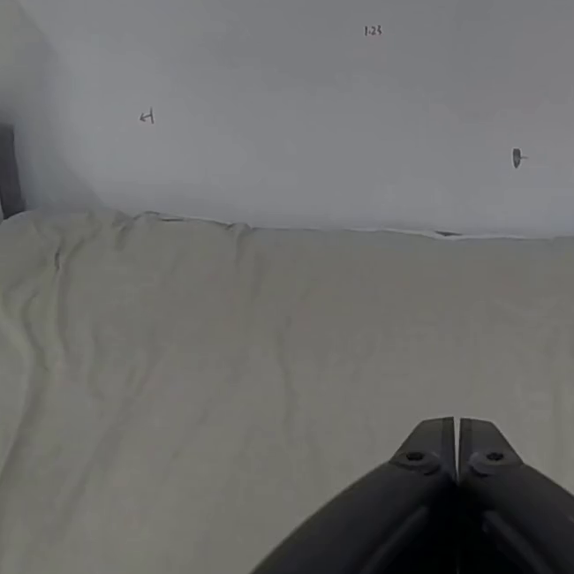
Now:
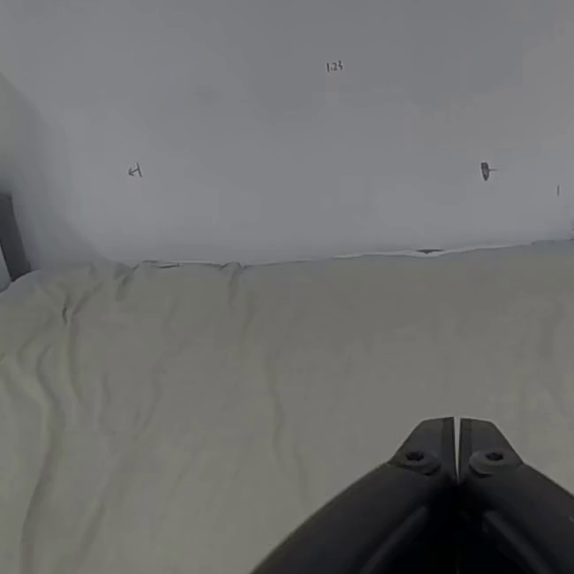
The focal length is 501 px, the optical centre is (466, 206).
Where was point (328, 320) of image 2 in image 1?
[343, 295]
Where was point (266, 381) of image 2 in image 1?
[274, 355]
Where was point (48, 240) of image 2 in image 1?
[47, 180]
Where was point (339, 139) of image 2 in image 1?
[368, 107]
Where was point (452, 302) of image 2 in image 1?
[476, 290]
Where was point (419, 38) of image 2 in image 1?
[465, 13]
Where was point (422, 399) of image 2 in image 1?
[446, 392]
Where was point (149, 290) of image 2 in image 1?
[150, 242]
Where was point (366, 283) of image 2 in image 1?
[383, 260]
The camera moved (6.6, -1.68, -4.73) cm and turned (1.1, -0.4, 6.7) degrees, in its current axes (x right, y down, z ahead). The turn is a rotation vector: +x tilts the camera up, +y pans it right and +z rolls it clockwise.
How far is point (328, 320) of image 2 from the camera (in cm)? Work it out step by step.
In image 1: (343, 295)
Lens distortion: too large to triangulate
Depth by eye ≈ 85.9 cm
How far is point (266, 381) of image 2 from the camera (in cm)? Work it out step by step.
In image 1: (274, 355)
Lens distortion: too large to triangulate
Depth by eye ≈ 67.5 cm
